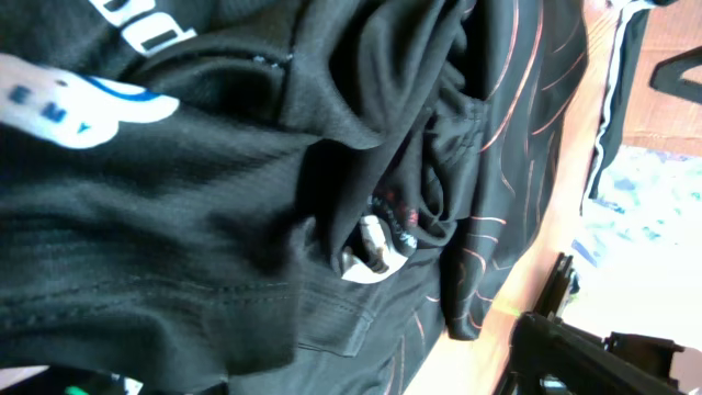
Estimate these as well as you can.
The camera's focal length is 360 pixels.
> Calculate the end-effector-frame translation, excluding approach, that aligns the gripper with the black fabric at <179, 228>.
left by 0.037 m, then up by 0.032 m
> What is the distance between the camera and the black fabric at <179, 228>?
0.079 m
